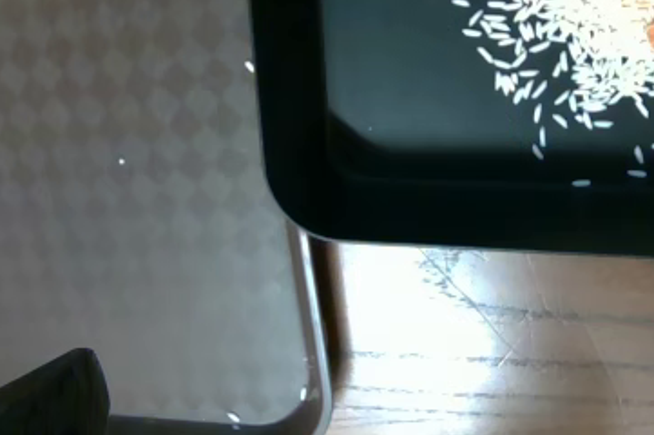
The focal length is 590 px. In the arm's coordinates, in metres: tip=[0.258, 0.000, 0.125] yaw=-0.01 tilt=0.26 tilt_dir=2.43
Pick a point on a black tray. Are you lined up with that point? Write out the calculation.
Black tray: at (399, 160)
Going straight down, the gripper lands at: (458, 182)
Error right in the image ≈ -0.023 m
Error up in the image ≈ 0.008 m
Image right, in the arm's axes = (cos(yaw), sin(yaw)) = (cos(-0.01), sin(-0.01)) = (1.000, -0.010)
Image up, in the arm's axes = (-sin(yaw), cos(yaw)) = (0.010, 1.000)
Move = error right × image right + error up × image up = -0.023 × (1.000, -0.010) + 0.008 × (0.010, 1.000) = (-0.023, 0.008) m
Target = tip + move = (0.258, 0.000) + (-0.023, 0.008) = (0.235, 0.008) m
Length of the move = √((-0.023)² + 0.008²) = 0.024 m
Lined up (within 0.02 m)? 0.024 ≥ 0.02, so no
